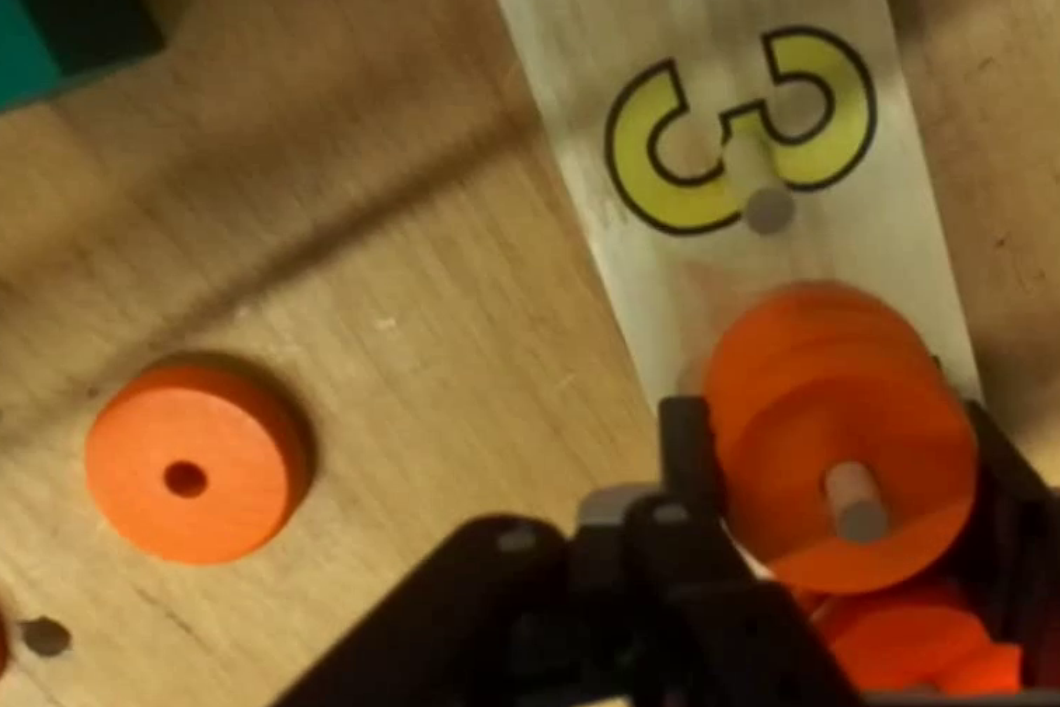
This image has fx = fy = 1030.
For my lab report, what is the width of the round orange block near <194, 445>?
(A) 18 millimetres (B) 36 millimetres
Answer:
B
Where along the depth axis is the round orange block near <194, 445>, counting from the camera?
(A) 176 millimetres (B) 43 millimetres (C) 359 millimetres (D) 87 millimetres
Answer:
A
